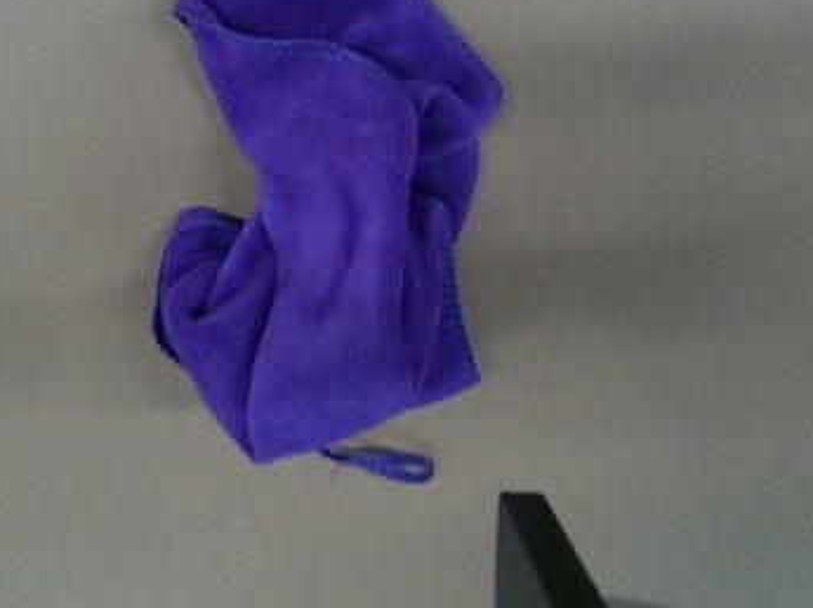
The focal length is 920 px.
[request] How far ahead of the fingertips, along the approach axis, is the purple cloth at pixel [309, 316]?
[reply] around 5.3 inches
